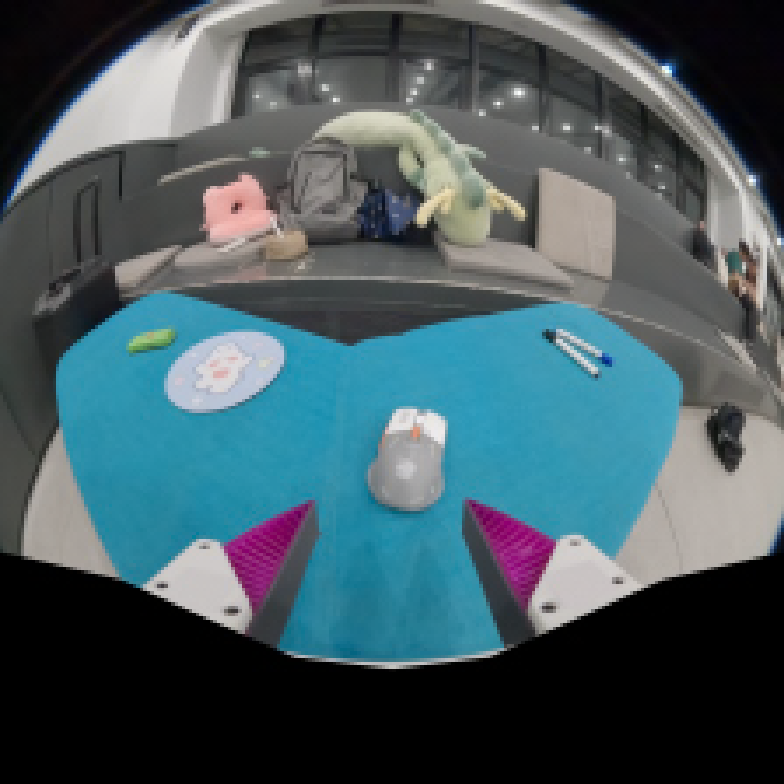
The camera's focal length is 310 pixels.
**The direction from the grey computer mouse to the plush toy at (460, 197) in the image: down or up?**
Up.

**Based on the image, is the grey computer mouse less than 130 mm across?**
Yes.

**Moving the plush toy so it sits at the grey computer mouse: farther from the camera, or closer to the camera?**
Closer.

